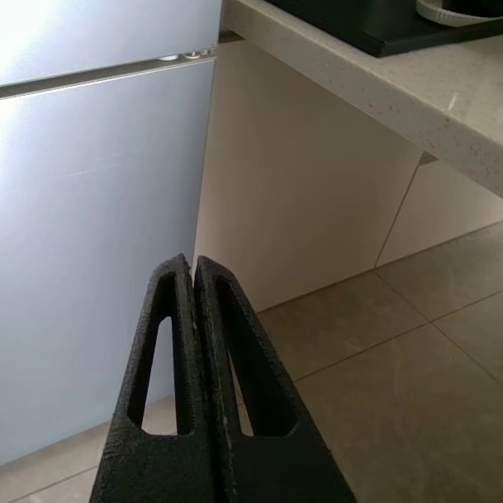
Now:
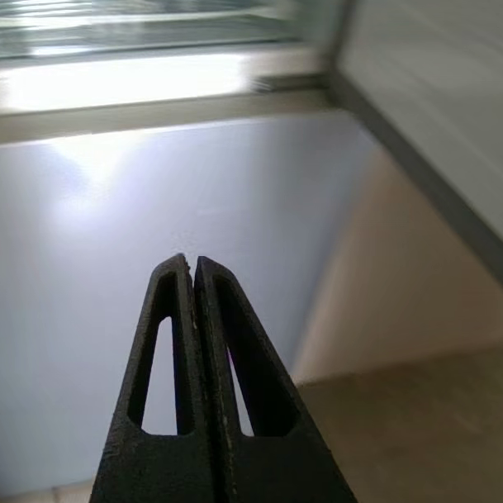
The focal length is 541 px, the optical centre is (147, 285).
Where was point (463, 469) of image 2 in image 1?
[350, 385]
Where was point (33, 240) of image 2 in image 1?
out of view
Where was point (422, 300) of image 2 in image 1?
[291, 239]
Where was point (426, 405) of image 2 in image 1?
[313, 336]
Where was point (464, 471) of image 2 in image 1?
[351, 386]
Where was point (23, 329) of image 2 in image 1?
out of view
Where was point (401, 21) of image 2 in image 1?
out of view
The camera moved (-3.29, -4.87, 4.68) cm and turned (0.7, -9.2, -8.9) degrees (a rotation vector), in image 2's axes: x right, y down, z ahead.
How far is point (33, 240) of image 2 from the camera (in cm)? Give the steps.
In image 1: out of view, so can't triangulate
Depth ≈ 62.8 cm
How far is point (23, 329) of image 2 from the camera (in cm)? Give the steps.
In image 1: out of view, so can't triangulate
Depth ≈ 72.0 cm
